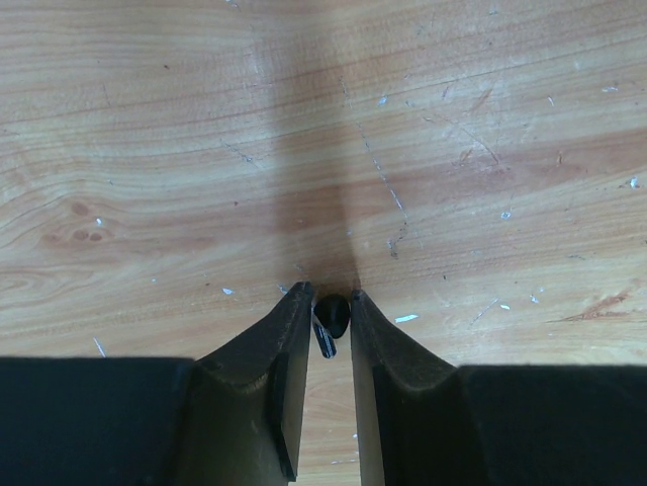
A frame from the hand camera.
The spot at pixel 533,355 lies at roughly 6.5 inches from the camera.
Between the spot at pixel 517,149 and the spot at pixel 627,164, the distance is 1.4 inches.
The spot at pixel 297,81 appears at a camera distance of 4.4 inches.
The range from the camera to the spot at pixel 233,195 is 5.2 inches.
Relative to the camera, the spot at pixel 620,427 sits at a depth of 1.2 inches.
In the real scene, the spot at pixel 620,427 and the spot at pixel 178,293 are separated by 5.8 inches, point to point.
